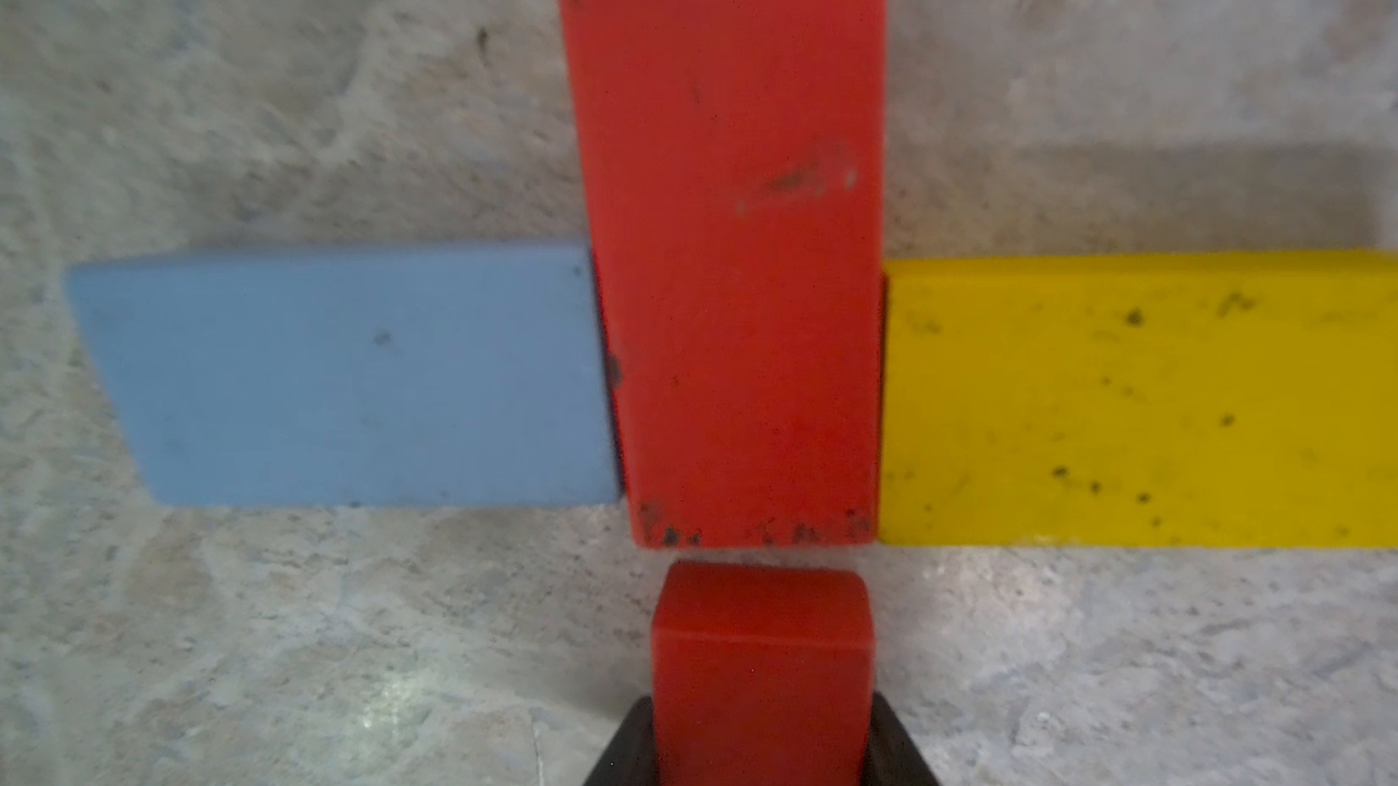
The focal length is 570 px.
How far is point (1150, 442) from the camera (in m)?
0.061
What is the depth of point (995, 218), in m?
0.067
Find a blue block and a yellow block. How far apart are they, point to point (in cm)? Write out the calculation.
Blue block: pixel (342, 379), depth ≈ 6.4 cm
Yellow block: pixel (1186, 403), depth ≈ 6.0 cm
Gap in the image plane ≈ 9.2 cm
Depth gap = 6.4 - 6.0 = 0.4 cm
Distance = √(gap in the image plane² + depth gap²) = √(9.2² + 0.4²) = 9.2 cm
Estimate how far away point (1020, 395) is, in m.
0.061
